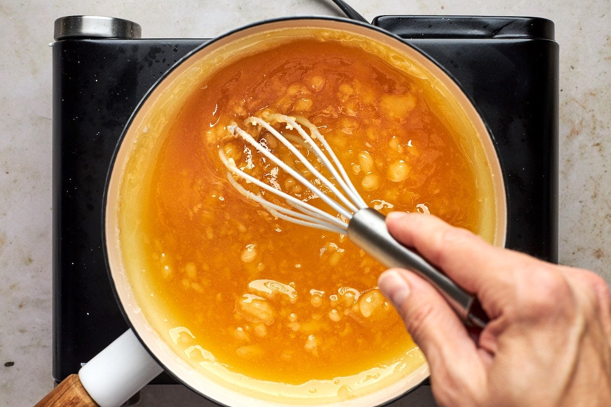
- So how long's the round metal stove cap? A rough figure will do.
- 5 centimeters.
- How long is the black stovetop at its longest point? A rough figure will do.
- 29 centimeters.
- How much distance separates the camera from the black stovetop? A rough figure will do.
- 43 centimeters.
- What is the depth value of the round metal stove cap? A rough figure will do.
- 43 centimeters.
